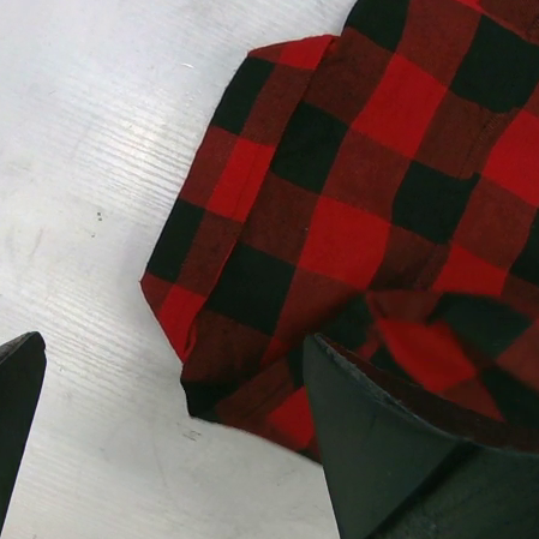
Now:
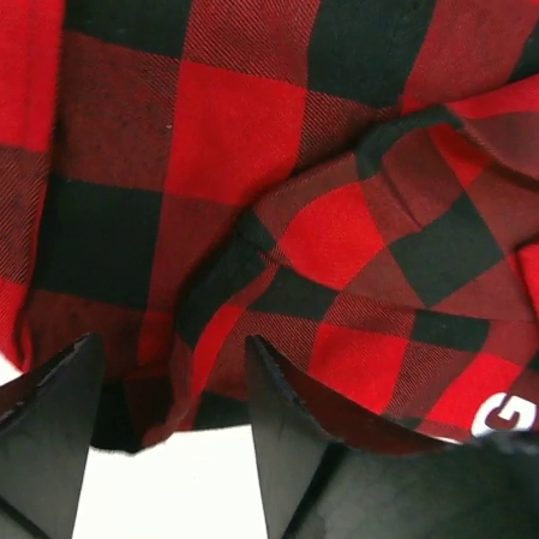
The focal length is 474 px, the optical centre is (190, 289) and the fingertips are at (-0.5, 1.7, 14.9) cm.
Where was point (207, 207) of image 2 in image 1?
[322, 280]
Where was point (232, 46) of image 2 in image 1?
[350, 193]
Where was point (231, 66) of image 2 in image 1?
[347, 203]
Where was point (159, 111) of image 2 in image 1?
[302, 219]
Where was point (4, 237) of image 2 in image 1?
[200, 268]
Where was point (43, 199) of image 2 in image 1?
[231, 250]
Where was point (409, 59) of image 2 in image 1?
[455, 220]
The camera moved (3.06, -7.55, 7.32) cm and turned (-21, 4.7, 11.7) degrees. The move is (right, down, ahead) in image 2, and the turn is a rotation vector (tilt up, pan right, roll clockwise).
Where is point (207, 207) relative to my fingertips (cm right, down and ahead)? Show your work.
In image 1: (322, 280)
Lens distortion: small
Corrected for the turn = (322, 280) rotated by (21, -4.7, -11.7) degrees = (267, 74)
Parallax in y = 74 - 207 = -133 px
Pixels from centre = 74 - 289 = -215 px
Depth = (focal length * move down - pixels from centre * move ahead) / parallax = (474 * (-7.55) - (-215) * 7.32) / (-133) = (-3578.7 - (-1573.8)) / (-133) = -2004.9 / (-133) = 15.1 cm
Right of the camera = (x - centre x) * depth / focal length = (207 - 190) * 15.1 / 474 = 0.5 cm
Down from the camera = (y - centre y) * depth / focal length = (207 - 289) * 15.1 / 474 = -2.6 cm
Offset = (right, down, depth) - fingertips = (0.5, -2.6, 15.1) - (-0.5, 1.7, 14.9) = (1.0, -4.3, 0.2) cm
Between the fingers? no
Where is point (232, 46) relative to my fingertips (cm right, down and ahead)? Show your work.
In image 1: (350, 193)
Lens distortion: small
Corrected for the turn = (350, 193) rotated by (21, -4.7, -11.7) degrees = (286, -40)
Parallax in y = -40 - 46 = -86 px
Pixels from centre = -40 - 289 = -329 px
Depth = (focal length * move down - pixels from centre * move ahead) / parallax = (474 * (-7.55) - (-329) * 7.32) / (-86) = (-3578.7 - (-2408.28)) / (-86) = -1170.42 / (-86) = 13.6 cm
Right of the camera = (x - centre x) * depth / focal length = (232 - 190) * 13.6 / 474 = 1.2 cm
Down from the camera = (y - centre y) * depth / focal length = (46 - 289) * 13.6 / 474 = -7.0 cm
Offset = (right, down, depth) - fingertips = (1.2, -7.0, 13.6) - (-0.5, 1.7, 14.9) = (1.7, -8.7, -1.3) cm
Between the fingers? no
